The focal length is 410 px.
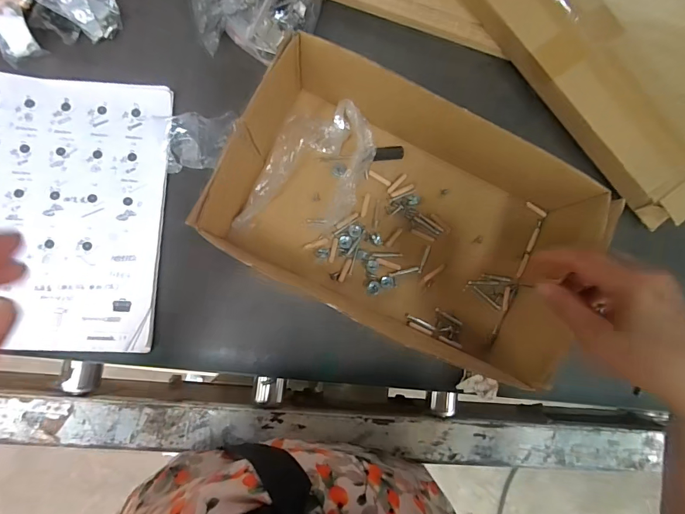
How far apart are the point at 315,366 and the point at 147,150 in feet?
0.984

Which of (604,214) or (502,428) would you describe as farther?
(502,428)

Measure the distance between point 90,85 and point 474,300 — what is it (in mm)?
491

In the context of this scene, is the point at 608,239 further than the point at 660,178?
No

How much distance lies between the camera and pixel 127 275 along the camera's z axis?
1.443ft

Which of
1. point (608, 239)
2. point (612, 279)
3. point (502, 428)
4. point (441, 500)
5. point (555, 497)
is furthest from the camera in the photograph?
point (555, 497)

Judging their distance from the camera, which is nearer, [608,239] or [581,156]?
[608,239]

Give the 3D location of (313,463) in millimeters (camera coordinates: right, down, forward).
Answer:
(-22, 164, 323)

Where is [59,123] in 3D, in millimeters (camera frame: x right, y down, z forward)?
(-305, -144, 453)

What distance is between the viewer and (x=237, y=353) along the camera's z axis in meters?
0.449

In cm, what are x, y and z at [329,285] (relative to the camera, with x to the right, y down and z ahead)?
(-1.3, 3.2, 45.1)

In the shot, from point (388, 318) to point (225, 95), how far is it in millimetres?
321

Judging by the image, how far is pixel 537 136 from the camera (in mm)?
507

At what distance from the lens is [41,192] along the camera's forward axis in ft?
1.451

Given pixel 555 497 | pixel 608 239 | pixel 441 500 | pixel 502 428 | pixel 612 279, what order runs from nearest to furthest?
pixel 612 279 → pixel 608 239 → pixel 441 500 → pixel 502 428 → pixel 555 497

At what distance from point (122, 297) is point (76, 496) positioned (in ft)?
3.713

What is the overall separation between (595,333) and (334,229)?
0.275 meters

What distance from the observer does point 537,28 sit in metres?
0.454

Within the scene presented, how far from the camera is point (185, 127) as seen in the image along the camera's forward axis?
440 mm

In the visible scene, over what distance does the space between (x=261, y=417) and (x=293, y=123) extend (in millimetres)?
326

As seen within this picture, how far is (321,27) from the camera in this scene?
47.8 centimetres

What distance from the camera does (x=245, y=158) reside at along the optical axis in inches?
15.19

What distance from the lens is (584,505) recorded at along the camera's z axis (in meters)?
1.324
